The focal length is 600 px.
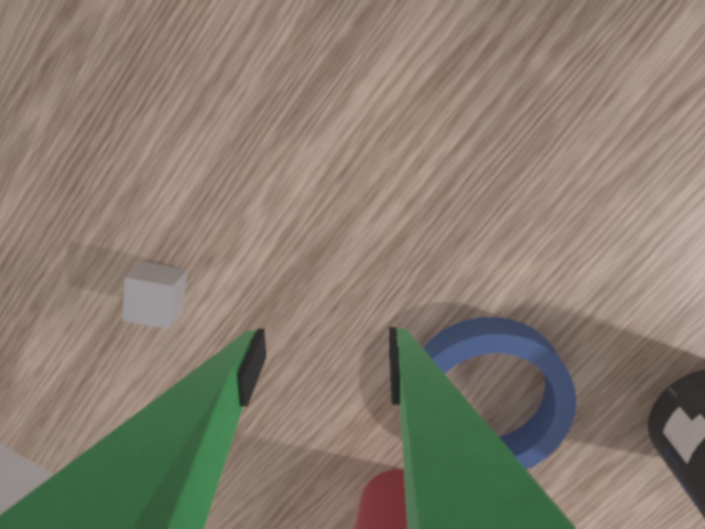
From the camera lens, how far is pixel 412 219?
0.35 metres

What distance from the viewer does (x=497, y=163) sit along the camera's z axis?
335mm

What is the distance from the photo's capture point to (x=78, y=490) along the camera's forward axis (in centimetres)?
8.7

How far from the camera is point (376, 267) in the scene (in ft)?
1.17

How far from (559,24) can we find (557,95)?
0.04 m

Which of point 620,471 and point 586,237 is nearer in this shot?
point 586,237

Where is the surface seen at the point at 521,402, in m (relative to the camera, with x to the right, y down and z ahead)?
(0.109, 0.089, 0.386)

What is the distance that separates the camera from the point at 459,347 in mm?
347

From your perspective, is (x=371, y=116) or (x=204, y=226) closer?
(x=371, y=116)

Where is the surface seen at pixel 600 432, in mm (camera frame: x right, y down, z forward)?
(164, 111, 391)

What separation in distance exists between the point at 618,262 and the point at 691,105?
94 millimetres

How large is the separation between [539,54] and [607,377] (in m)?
0.20

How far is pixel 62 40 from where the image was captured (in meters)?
0.32

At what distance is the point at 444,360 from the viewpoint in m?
0.35

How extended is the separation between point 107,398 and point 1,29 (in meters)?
0.22

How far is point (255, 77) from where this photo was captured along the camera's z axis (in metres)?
0.32
